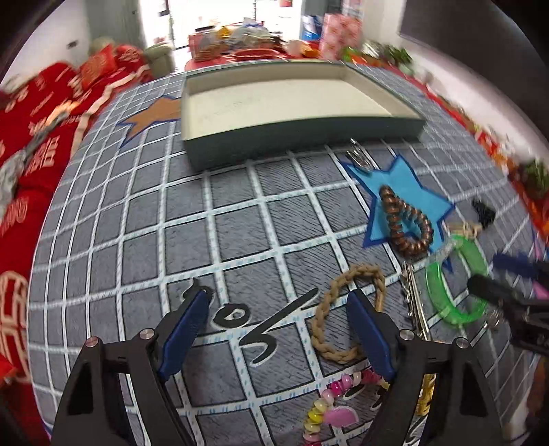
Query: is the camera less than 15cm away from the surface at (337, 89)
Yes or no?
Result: No
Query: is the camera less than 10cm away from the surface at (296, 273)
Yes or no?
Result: No
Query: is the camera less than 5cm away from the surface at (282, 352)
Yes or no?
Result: No
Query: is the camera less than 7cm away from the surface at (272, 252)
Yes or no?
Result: No
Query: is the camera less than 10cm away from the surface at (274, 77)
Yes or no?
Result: No
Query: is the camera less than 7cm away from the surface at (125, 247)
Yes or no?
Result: No
